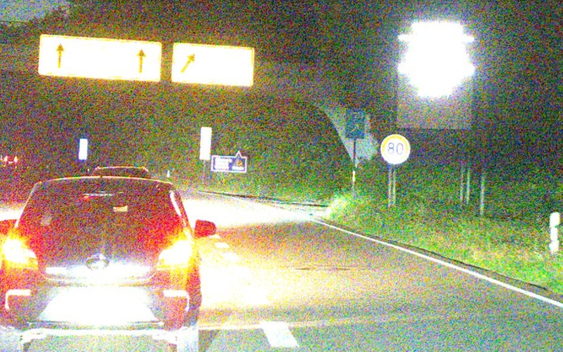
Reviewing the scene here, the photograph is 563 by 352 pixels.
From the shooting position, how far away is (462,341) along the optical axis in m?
19.7

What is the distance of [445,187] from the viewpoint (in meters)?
61.5

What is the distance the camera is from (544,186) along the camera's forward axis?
5077 cm

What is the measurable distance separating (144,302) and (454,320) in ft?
24.9

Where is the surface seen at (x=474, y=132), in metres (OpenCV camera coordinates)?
(4.98, -1.12, 54.87)

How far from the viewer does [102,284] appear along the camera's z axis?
1547 centimetres

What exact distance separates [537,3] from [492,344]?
19.5 metres

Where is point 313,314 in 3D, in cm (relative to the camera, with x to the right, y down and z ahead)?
(35, 151, 2336)

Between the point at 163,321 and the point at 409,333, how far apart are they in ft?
18.6

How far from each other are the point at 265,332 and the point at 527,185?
3247 cm

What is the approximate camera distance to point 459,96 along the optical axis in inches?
2163

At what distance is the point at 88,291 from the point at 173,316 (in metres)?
0.64

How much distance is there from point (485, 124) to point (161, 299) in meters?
39.9

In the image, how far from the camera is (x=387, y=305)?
82.1ft

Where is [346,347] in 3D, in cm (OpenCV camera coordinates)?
(58, 154, 1912)

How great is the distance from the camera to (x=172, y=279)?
1559 cm

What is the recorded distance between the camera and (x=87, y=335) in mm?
15420

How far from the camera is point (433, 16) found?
197ft
